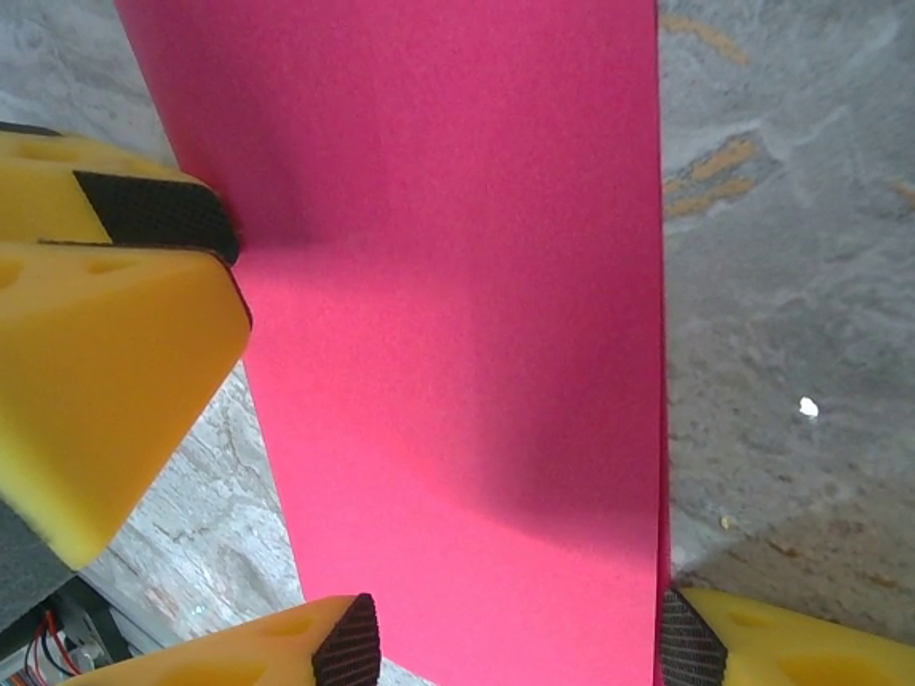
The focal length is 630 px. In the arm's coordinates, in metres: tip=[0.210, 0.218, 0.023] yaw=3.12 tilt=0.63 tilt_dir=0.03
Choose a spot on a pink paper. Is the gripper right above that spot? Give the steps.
Pink paper: at (435, 171)
Spot straight below the gripper: (566, 567)
Error right in the image: about -0.020 m
Error up in the image: about 0.061 m
Image right, in the arm's axes = (cos(yaw), sin(yaw)) = (cos(3.12), sin(3.12)) = (-1.000, 0.022)
Image up, in the arm's axes = (-sin(yaw), cos(yaw)) = (-0.022, -1.000)
Move = error right * image right + error up * image up = -0.020 * (-1.000, 0.022) + 0.061 * (-0.022, -1.000) = (0.019, -0.061) m
New position = tip + move = (0.210, 0.218) + (0.019, -0.061) = (0.229, 0.157) m
Distance to move = sqrt(0.019^2 + (-0.061)^2) = 0.064 m
Lined up (within 0.02 m)? 0.064 >= 0.02, so no
